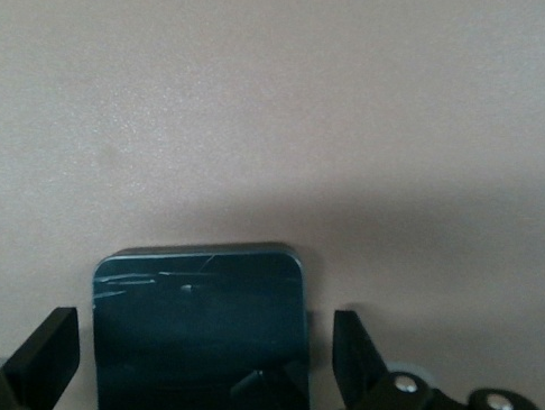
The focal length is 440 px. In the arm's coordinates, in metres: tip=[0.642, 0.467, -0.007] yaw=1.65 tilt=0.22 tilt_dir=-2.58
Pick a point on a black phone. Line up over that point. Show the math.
Black phone: at (200, 311)
Where the gripper would land: (209, 320)
Offset right in the image ≈ 0.000 m
Offset up in the image ≈ 0.007 m
Image right, in the arm's axes = (cos(yaw), sin(yaw)) = (cos(1.65), sin(1.65)) = (-0.079, 0.997)
Image up, in the arm's axes = (-sin(yaw), cos(yaw)) = (-0.997, -0.079)
Move = offset right × image right + offset up × image up = 0.000 × (-0.079, 0.997) + 0.007 × (-0.997, -0.079) = (-0.007, -0.001) m
Goal = tip + move = (0.642, 0.467) + (-0.007, -0.001) = (0.635, 0.466) m
Distance to move = √((-0.007)² + (-0.001)²) = 0.007 m
Lined up to begin with (within 0.02 m)? 0.007 < 0.02, so yes
